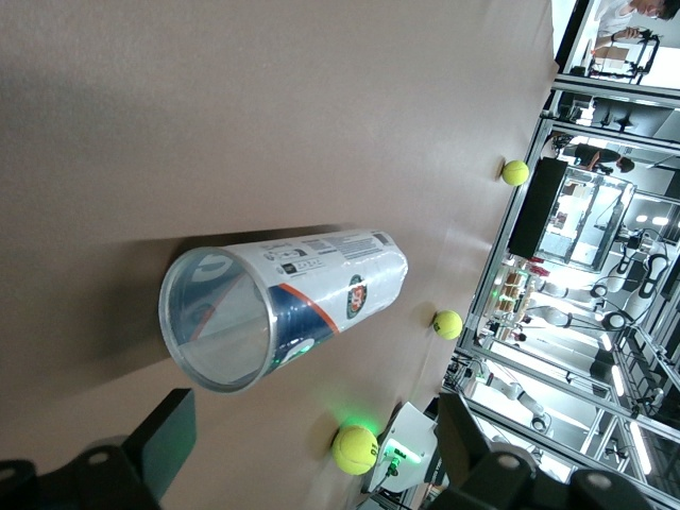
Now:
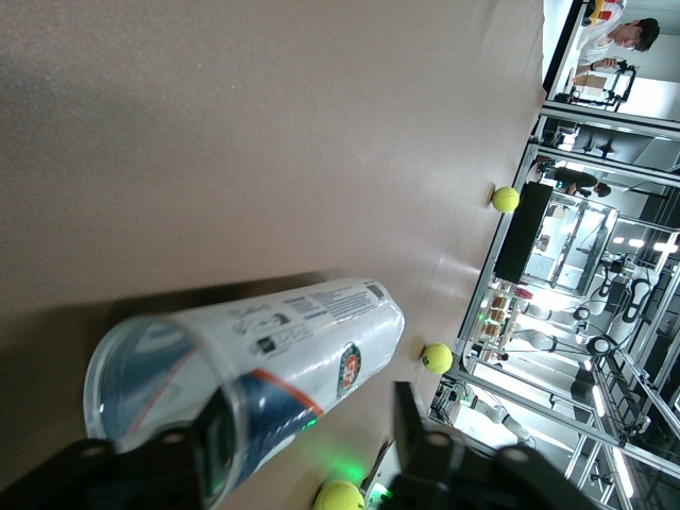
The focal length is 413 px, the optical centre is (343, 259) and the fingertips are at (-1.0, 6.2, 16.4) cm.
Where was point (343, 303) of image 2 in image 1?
[351, 245]
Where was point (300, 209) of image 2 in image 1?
[316, 168]
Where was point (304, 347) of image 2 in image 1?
[318, 274]
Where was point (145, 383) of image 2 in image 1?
[201, 296]
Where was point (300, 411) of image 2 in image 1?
[318, 318]
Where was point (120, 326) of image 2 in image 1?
[185, 255]
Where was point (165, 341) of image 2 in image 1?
[213, 274]
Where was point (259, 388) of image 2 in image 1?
[286, 294]
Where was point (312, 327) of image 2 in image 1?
[325, 260]
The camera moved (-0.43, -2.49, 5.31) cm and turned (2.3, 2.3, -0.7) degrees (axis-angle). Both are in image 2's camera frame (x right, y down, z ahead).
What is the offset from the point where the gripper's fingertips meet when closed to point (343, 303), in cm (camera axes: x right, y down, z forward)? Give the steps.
In image 1: (351, 245)
Lens distortion: small
Without the rotation = (351, 245) rotated by (-2.3, -2.3, 0.7) degrees = (334, 262)
Shift in y = 262 - 303 = -41 px
Pixels from centre = 262 - 259 = 3 px
Depth = (focal length * move down - pixels from centre * move ahead) / shift = (413 * (-2.49) - 3 * 5.31) / (-41) = (-1028.37 - 15.93) / (-41) = -1044.3 / (-41) = 25.5 cm
Right of the camera = (x - centre x) * depth / focal length = (343 - 343) * 25.5 / 413 = 0.0 cm
Down from the camera = (y - centre y) * depth / focal length = (303 - 259) * 25.5 / 413 = 2.7 cm
From the fingertips = (right, down, depth) - fingertips = (0.0, 2.7, 25.5) - (-1.0, 6.2, 16.4) = (1.0, -3.5, 9.1) cm
Between the fingers? no
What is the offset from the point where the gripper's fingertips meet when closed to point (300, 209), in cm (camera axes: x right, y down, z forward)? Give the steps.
In image 1: (316, 168)
Lens distortion: small
Without the rotation = (316, 168) rotated by (-2.3, -2.3, 0.7) degrees = (301, 185)
Shift in y = 185 - 209 = -24 px
Pixels from centre = 185 - 259 = -74 px
Depth = (focal length * move down - pixels from centre * move ahead) / shift = (413 * (-2.49) - (-74) * 5.31) / (-24) = (-1028.37 - (-392.94)) / (-24) = -635.43 / (-24) = 26.5 cm
Right of the camera = (x - centre x) * depth / focal length = (300 - 343) * 26.5 / 413 = -2.8 cm
Down from the camera = (y - centre y) * depth / focal length = (209 - 259) * 26.5 / 413 = -3.2 cm
From the fingertips = (right, down, depth) - fingertips = (-2.8, -3.2, 26.5) - (-1.0, 6.2, 16.4) = (-1.8, -9.4, 10.1) cm
Between the fingers? no
